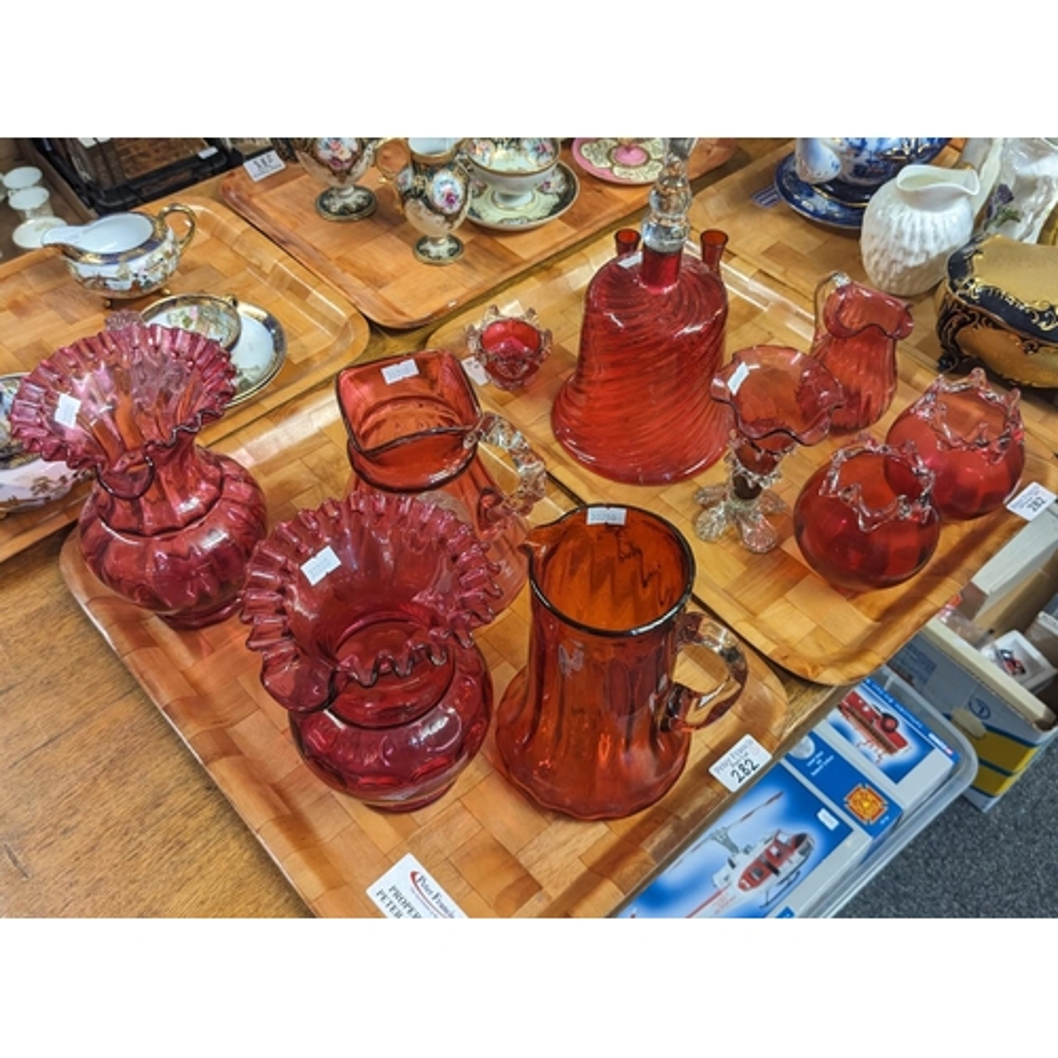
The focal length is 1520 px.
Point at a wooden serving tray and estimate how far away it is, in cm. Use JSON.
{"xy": [475, 809], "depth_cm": 98.9}
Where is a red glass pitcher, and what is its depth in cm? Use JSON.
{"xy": [610, 665], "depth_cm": 90.9}
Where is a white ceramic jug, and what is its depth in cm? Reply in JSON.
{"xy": [917, 227], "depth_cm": 124.3}
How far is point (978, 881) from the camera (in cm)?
135.8
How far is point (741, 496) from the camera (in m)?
1.120
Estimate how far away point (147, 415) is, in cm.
104.4
